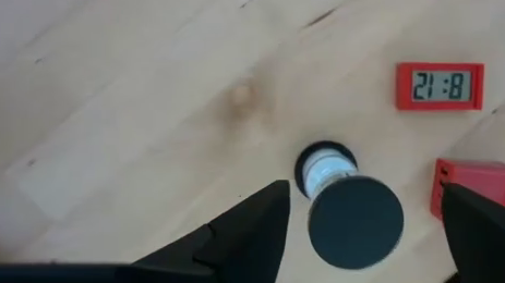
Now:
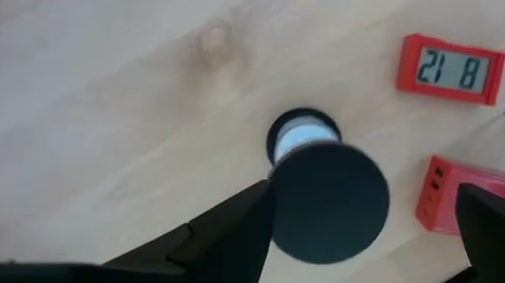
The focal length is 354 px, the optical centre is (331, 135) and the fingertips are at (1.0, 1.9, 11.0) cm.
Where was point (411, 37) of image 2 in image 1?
[401, 65]
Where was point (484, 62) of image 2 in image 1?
[467, 74]
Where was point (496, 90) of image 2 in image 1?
[481, 96]
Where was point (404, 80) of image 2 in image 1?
[401, 101]
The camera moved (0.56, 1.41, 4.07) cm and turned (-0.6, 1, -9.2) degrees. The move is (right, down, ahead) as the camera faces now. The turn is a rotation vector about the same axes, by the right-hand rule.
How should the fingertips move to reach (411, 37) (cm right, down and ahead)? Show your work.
In image 1: (401, 65)
Lens distortion: small
With the camera's turn undone = (401, 65) rotated by (0.6, -1, 9.2) degrees = (405, 73)
Disparity in y = 73 - 37 = 36 px
Pixels from centre = 73 - 135 = -62 px
Depth = (focal length * move down - pixels from centre * move ahead) / disparity = (354 * 1.41 - (-62) * 4.07) / 36 = (499.14 - (-252.34)) / 36 = 751.48 / 36 = 20.9 cm
Right of the camera = (x - centre x) * depth / focal length = (411 - 331) * 20.9 / 354 = 4.7 cm
Down from the camera = (y - centre y) * depth / focal length = (37 - 135) * 20.9 / 354 = -5.8 cm
From the fingertips = (right, down, depth) - fingertips = (4.7, -5.8, 20.9) - (1.0, 1.9, 11.0) = (3.7, -7.7, 9.9) cm
Is that point where the fingertips would close? no
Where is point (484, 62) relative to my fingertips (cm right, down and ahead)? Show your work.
In image 1: (467, 74)
Lens distortion: small
With the camera's turn undone = (467, 74) rotated by (0.6, -1, 9.2) degrees = (468, 93)
Disparity in y = 93 - 62 = 31 px
Pixels from centre = 93 - 135 = -42 px
Depth = (focal length * move down - pixels from centre * move ahead) / disparity = (354 * 1.41 - (-42) * 4.07) / 31 = (499.14 - (-170.94)) / 31 = 670.08 / 31 = 21.6 cm
Right of the camera = (x - centre x) * depth / focal length = (484 - 331) * 21.6 / 354 = 9.3 cm
Down from the camera = (y - centre y) * depth / focal length = (62 - 135) * 21.6 / 354 = -4.5 cm
From the fingertips = (right, down, depth) - fingertips = (9.3, -4.5, 21.6) - (1.0, 1.9, 11.0) = (8.3, -6.4, 10.6) cm
Is that point where the fingertips would close? no
